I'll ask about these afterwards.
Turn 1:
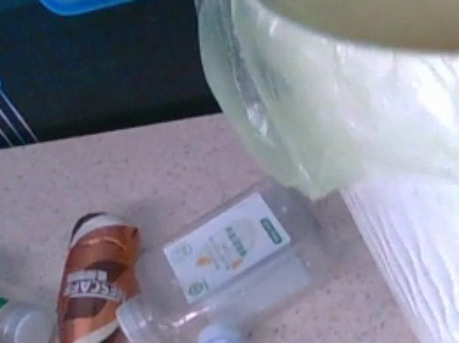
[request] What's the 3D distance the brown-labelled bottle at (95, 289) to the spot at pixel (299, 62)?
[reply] 336 millimetres.
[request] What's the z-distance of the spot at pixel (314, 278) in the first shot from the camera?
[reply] 519 millimetres.
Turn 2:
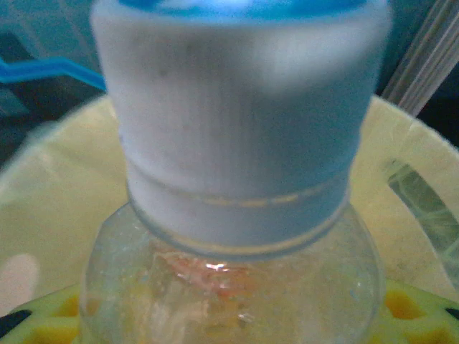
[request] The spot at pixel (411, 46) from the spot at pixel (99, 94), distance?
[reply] 352 millimetres.
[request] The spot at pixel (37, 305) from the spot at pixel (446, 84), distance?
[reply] 410 millimetres.
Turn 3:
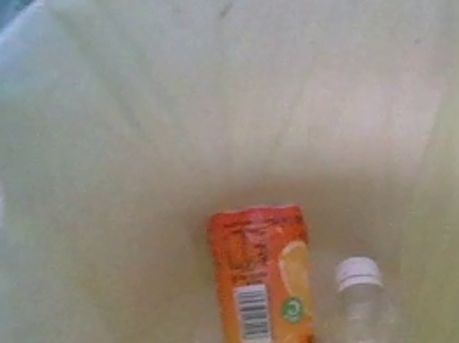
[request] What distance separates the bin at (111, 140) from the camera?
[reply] 292 millimetres.
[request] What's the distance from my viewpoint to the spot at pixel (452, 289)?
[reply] 386 millimetres.
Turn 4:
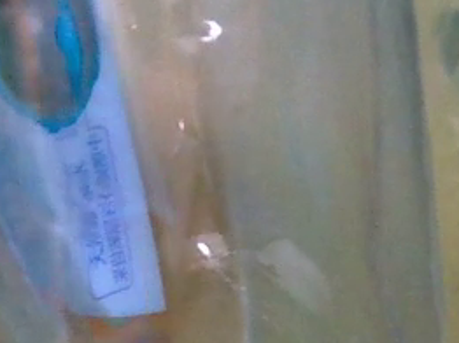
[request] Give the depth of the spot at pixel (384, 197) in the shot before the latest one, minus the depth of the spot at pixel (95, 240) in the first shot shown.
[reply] -164 millimetres.
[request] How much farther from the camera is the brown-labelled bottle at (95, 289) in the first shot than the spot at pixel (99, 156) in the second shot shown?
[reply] 363 millimetres.
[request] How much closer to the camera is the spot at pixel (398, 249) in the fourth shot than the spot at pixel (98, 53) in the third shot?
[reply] 49 millimetres.
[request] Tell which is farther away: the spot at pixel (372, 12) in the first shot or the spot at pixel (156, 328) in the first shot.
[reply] The spot at pixel (156, 328) in the first shot.
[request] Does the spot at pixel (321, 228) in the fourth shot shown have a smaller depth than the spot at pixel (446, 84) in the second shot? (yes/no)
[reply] Yes.
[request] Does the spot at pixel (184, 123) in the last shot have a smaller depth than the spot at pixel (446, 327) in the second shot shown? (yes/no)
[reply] No.
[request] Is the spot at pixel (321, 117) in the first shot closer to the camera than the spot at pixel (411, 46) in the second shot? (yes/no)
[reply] Yes.
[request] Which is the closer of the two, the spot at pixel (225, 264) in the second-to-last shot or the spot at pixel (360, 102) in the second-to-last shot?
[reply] The spot at pixel (360, 102) in the second-to-last shot.
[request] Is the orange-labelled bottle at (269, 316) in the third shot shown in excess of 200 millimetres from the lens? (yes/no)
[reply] Yes.
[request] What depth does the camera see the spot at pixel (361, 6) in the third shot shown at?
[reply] 302 millimetres.
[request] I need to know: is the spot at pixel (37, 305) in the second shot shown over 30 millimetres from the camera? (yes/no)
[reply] Yes.
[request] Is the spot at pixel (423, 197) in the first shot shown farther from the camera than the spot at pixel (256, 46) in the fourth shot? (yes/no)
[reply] Yes.
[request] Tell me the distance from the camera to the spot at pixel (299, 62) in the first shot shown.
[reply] 250 millimetres.
